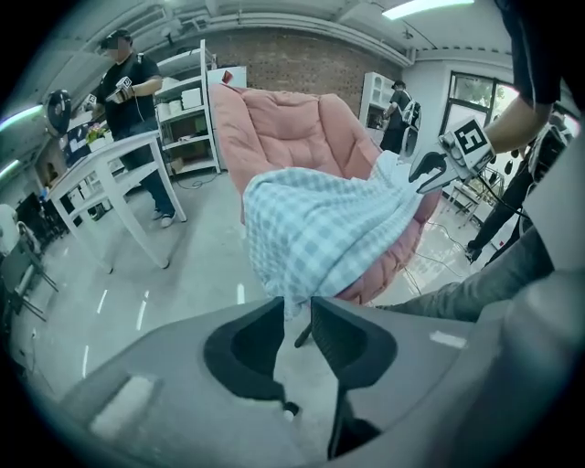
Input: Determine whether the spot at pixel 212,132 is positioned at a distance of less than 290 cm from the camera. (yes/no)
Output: yes
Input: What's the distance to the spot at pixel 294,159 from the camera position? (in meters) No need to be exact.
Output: 0.53 m
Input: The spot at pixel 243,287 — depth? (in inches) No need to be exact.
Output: 27 in
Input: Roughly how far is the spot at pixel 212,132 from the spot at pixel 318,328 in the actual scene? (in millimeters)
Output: 2424 mm
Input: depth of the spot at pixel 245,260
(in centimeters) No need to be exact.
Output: 82 cm
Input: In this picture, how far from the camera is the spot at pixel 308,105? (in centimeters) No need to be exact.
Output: 50 cm
